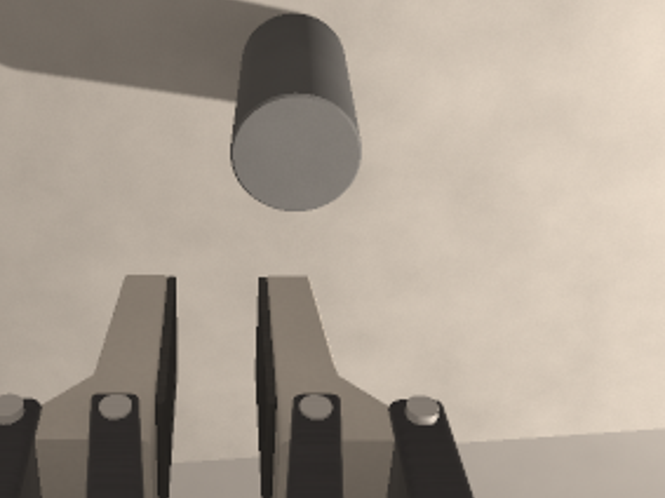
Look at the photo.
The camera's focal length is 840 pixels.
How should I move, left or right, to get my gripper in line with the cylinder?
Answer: The answer is right.
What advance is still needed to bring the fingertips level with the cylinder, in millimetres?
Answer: Still 79 mm.
